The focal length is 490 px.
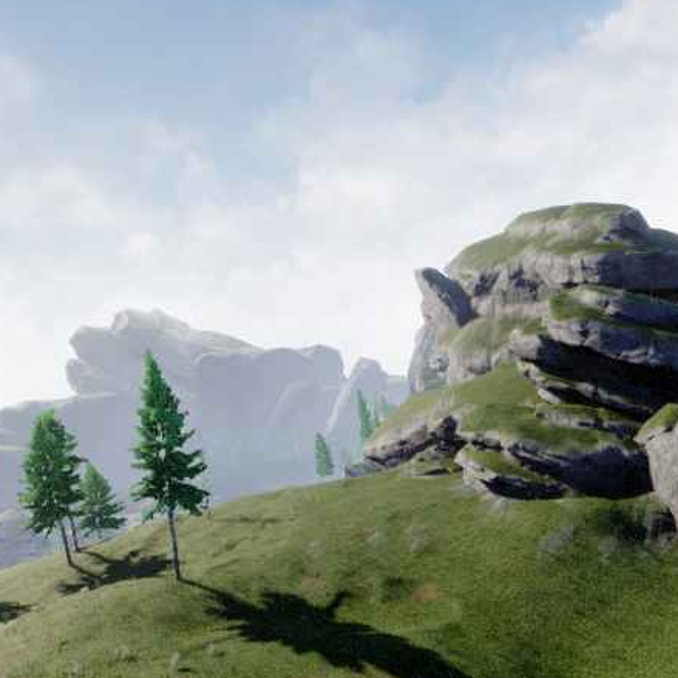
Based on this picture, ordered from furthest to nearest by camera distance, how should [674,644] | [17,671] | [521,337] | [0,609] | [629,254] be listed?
[629,254]
[521,337]
[0,609]
[17,671]
[674,644]

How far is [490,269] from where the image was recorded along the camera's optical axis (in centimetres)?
7317

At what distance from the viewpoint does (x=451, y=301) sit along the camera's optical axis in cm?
7711

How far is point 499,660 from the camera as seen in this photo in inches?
912

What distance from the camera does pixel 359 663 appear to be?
74.6ft

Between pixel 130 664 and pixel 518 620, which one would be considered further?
pixel 518 620

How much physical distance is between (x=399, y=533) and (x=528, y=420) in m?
14.2

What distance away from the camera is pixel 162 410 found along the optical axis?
32617 mm

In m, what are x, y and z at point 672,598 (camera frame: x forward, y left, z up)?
(25.51, -18.49, -14.36)

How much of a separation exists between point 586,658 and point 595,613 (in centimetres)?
320

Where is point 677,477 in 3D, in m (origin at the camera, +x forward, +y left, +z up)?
(30.55, -22.29, -9.16)

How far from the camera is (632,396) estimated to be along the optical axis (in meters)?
37.5

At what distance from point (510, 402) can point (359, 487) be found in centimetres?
1758

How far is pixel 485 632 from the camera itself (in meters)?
25.0

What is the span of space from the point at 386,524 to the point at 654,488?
64.8ft

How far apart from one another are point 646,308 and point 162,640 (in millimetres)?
39667

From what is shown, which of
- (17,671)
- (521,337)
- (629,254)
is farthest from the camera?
(629,254)

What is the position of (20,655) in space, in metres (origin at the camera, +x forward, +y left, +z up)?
(25.44, 15.71, -15.83)

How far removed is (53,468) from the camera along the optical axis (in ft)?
147

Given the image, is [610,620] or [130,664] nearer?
[130,664]

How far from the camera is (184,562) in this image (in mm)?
39924

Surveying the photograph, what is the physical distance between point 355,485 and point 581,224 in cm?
4625

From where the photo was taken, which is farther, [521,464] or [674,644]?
[521,464]
